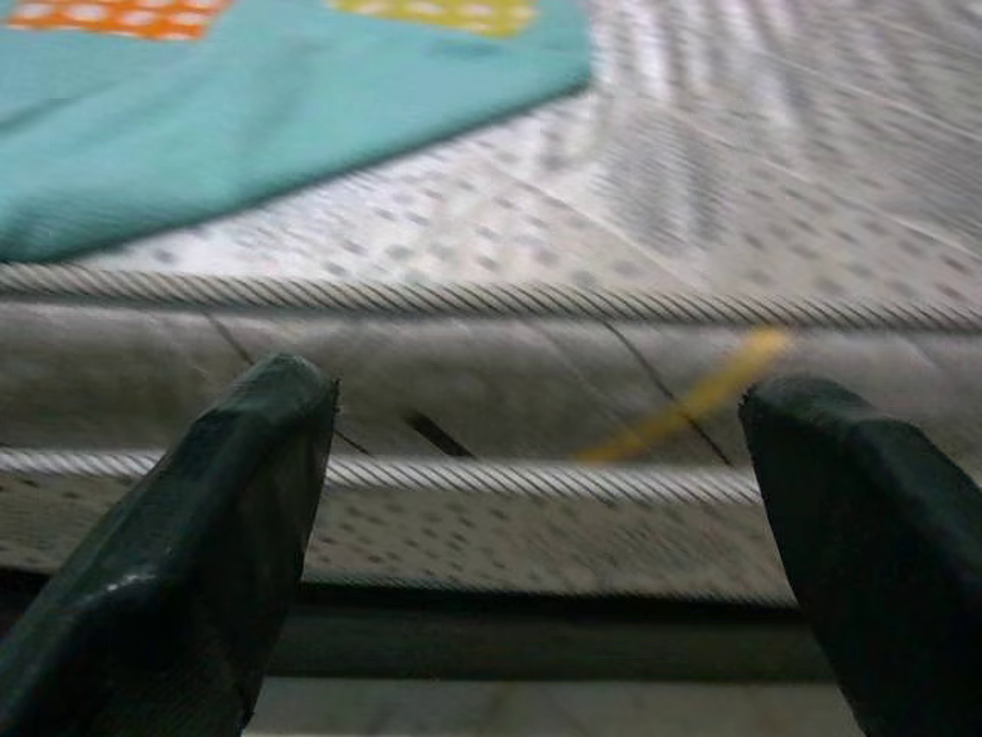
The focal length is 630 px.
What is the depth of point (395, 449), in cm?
25.0
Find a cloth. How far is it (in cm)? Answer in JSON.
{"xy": [134, 137], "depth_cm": 27.1}
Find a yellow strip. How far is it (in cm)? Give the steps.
Pixel: (764, 344)
Opposite edges: (604, 461), (787, 335)
Apparent size = √((787 − 604)² + (461 − 335)²) = 222 px
Physical size ≈ 8.4 cm
Distance from the camera = focal length × physical size ÷ apparent size = 630 × 8.4 ÷ 222 = 23.8 cm
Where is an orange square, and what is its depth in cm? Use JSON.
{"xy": [192, 26], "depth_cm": 36.1}
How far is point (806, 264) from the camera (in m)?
0.260
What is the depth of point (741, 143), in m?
0.318
